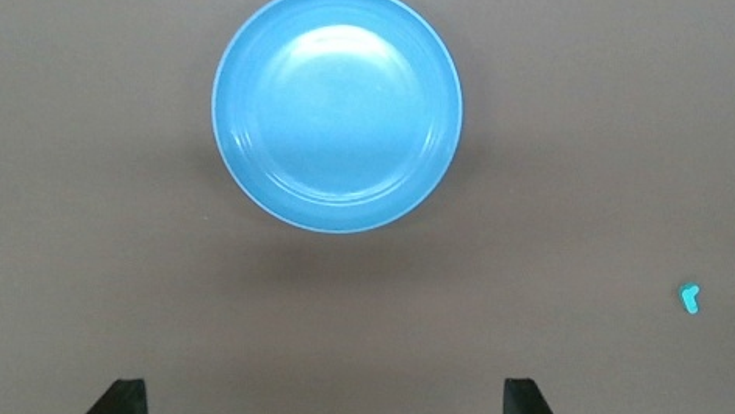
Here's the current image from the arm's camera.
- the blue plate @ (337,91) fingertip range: 35 cm
